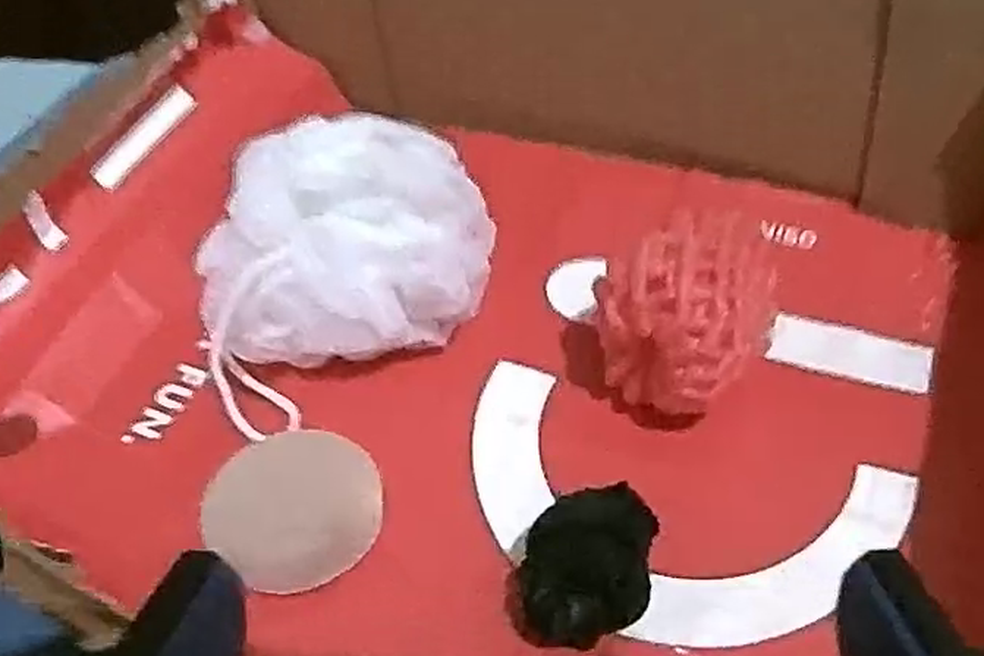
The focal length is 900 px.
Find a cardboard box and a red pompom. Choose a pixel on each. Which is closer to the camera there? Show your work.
Cardboard box: pixel (889, 43), depth ≈ 28.0 cm
Red pompom: pixel (685, 307), depth ≈ 23.5 cm
Comparison: 23.5 < 28.0
Answer: red pompom
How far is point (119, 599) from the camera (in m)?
0.229
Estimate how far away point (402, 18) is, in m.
0.360
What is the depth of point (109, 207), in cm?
33.0
